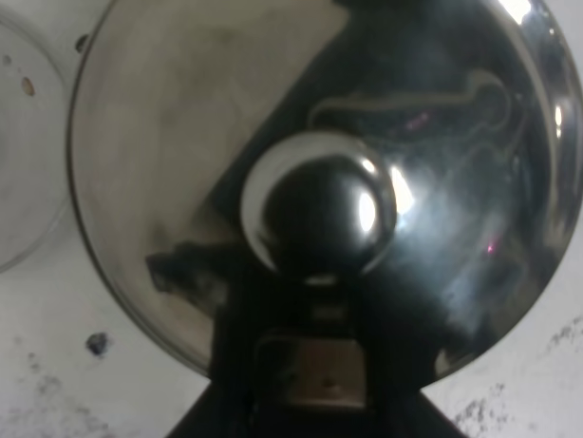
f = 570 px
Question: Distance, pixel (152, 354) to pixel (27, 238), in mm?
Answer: 60 millimeters

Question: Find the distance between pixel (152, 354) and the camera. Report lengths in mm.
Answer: 207 millimeters

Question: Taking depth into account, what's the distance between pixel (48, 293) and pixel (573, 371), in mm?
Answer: 197 millimeters

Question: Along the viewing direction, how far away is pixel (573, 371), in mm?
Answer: 221 millimeters

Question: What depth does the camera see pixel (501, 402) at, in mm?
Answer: 220 millimeters

